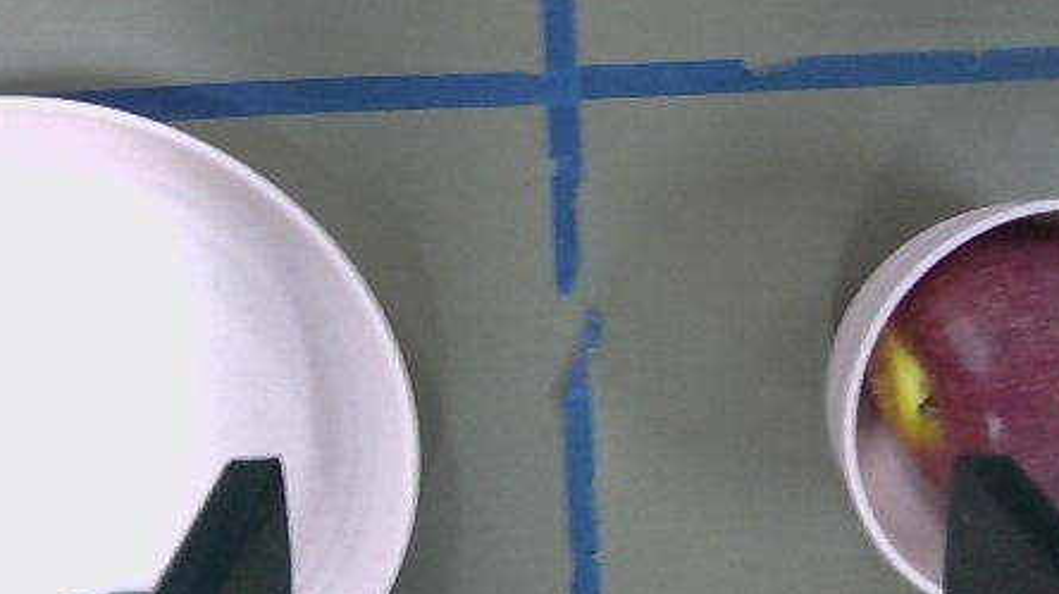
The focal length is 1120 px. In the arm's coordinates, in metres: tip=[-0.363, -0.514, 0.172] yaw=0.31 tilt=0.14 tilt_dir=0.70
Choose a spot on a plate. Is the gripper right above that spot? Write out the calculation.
Plate: at (34, 308)
Where the gripper would land: (513, 260)
Offset right in the image: about -0.136 m
Offset up in the image: about -0.009 m
Image right, in the arm's axes = (cos(yaw), sin(yaw)) = (cos(0.31), sin(0.31)) = (0.952, 0.305)
Image up, in the arm's axes = (-sin(yaw), cos(yaw)) = (-0.305, 0.952)
Move = offset right * image right + offset up * image up = -0.136 * (0.952, 0.305) + (-0.009) * (-0.305, 0.952) = (-0.127, -0.050) m
Goal = tip + move = (-0.363, -0.514) + (-0.127, -0.050) = (-0.490, -0.564) m
Distance to move = sqrt((-0.127)^2 + (-0.050)^2) = 0.136 m
Lined up (within 0.02 m)? 0.136 >= 0.02, so no
